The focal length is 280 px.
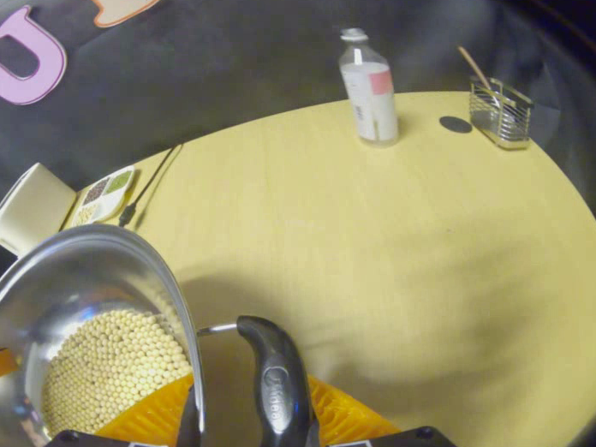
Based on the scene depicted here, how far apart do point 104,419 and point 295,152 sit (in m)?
0.44

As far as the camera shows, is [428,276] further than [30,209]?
No

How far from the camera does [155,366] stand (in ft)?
0.50

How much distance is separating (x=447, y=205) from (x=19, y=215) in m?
0.75

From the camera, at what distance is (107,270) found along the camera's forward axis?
17.2cm

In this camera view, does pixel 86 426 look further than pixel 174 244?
No

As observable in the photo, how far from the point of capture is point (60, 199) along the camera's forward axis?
486 millimetres

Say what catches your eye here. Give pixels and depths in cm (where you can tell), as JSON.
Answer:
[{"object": "wire basket", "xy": [500, 113]}, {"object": "bottle", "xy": [369, 92], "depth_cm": 29.6}]

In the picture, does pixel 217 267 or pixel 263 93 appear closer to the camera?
pixel 217 267

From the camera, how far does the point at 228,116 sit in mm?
507

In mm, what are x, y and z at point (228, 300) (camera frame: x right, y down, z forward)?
(-72, 92, 270)

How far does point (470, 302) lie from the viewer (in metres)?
0.21

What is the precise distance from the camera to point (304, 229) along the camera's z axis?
12.18 inches

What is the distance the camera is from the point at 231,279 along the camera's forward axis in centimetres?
28.7

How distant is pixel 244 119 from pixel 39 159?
1.713ft

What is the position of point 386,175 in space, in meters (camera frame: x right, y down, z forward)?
(0.114, -0.071, 0.333)

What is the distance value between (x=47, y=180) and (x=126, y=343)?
58.9 centimetres

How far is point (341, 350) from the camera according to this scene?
0.21m
